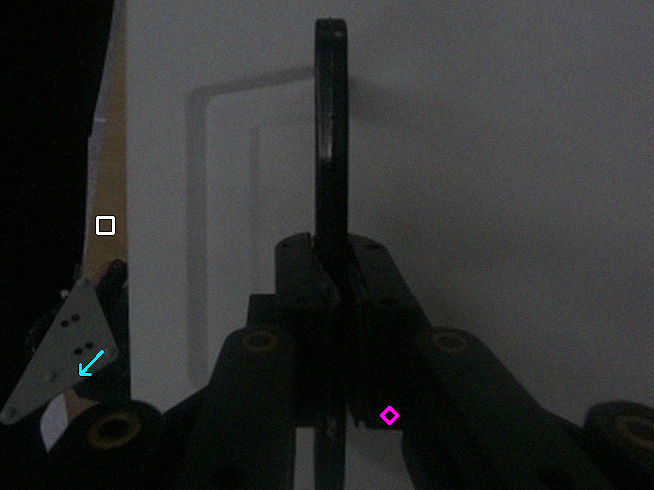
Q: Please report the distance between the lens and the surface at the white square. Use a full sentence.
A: From the look of it, the surface at the white square is 43.4 centimetres from the camera.
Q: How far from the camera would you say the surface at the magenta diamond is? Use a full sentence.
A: In camera coordinates, the surface at the magenta diamond has a depth of 8.2 centimetres.
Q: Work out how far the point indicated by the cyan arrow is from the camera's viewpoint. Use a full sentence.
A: In camera coordinates, the point indicated by the cyan arrow has a depth of 25.8 centimetres.
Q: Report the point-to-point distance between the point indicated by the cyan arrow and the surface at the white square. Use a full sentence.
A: Measured in 3D, the distance from the point indicated by the cyan arrow to the surface at the white square is 21.6 centimetres.
